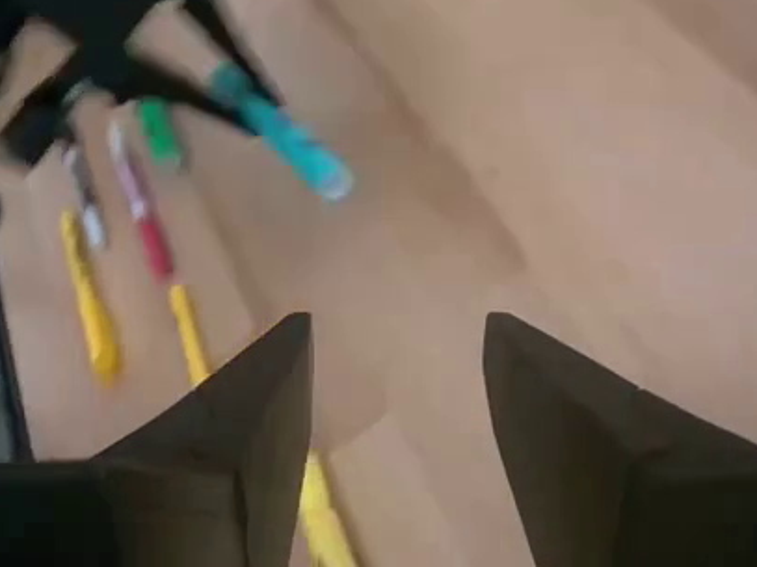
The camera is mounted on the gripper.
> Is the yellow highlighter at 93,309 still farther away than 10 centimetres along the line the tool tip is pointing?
Yes.
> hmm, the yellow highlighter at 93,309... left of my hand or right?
Left.
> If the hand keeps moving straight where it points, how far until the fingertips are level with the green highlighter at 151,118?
31.3 centimetres.
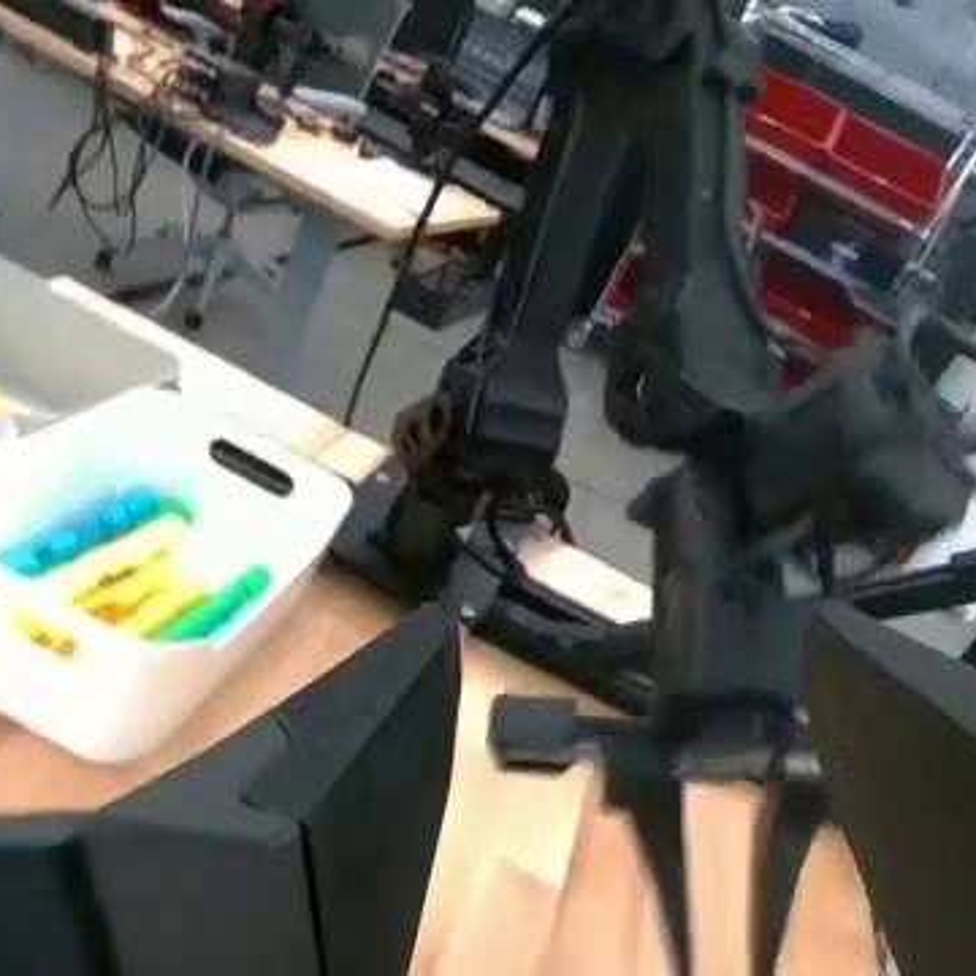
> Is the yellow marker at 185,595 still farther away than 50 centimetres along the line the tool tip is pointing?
No.
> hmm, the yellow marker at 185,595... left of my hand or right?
Left.
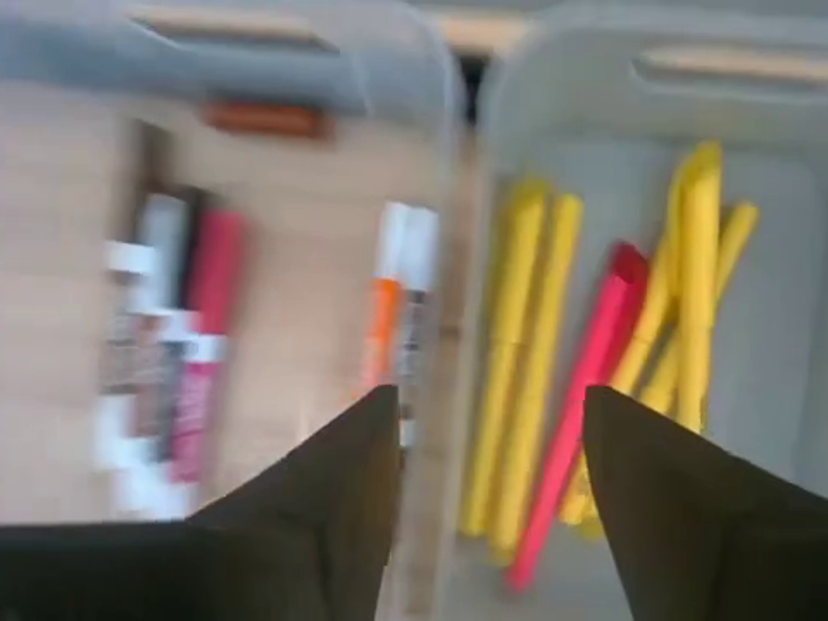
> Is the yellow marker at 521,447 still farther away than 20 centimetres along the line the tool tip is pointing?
No.
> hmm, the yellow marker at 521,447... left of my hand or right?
Right.
